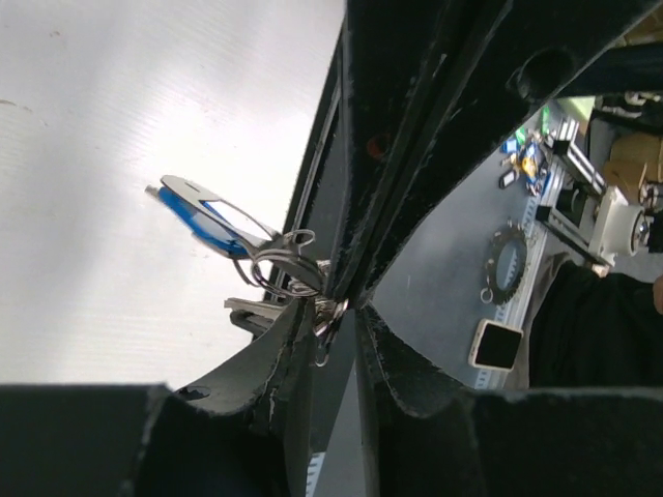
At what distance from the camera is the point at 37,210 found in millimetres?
295

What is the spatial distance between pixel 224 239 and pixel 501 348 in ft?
2.389

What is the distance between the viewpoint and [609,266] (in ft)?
3.431

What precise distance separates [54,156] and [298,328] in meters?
0.266

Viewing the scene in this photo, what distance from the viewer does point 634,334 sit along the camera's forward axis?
0.973 metres

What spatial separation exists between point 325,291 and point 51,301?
26.5 cm

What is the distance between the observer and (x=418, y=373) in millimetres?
84

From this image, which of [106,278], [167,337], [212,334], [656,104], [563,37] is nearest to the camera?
[563,37]

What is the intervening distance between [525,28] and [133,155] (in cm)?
31.4

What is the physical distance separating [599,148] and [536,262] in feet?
9.932

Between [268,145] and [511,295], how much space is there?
1.804ft

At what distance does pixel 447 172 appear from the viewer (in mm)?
92

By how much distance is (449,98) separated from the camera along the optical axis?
82 mm

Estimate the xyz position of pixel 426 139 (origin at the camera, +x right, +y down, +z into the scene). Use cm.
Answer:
(1.9, -2.2, 8.9)

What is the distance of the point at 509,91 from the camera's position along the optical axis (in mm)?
78

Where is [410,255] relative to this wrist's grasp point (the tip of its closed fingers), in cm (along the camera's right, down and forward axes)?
(10.0, -1.1, 42.3)

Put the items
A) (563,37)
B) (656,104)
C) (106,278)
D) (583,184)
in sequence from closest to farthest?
(563,37), (106,278), (583,184), (656,104)

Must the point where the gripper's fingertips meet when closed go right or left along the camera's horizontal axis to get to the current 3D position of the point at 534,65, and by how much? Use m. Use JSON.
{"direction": "right", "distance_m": 0.033}

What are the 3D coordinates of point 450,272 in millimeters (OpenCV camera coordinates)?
(170, 35, 639)

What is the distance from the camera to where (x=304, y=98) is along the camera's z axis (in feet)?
1.380

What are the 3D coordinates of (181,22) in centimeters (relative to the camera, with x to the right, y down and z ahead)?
(-11.1, -16.8, 33.5)

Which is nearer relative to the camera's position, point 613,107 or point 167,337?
point 167,337

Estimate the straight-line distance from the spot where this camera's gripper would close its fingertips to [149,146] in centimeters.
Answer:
24.9

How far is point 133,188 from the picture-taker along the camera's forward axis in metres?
0.333

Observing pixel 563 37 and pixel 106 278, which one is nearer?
pixel 563 37

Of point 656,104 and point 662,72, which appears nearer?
point 662,72

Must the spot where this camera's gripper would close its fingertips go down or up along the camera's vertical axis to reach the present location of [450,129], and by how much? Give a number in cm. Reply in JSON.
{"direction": "up", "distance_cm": 4.2}
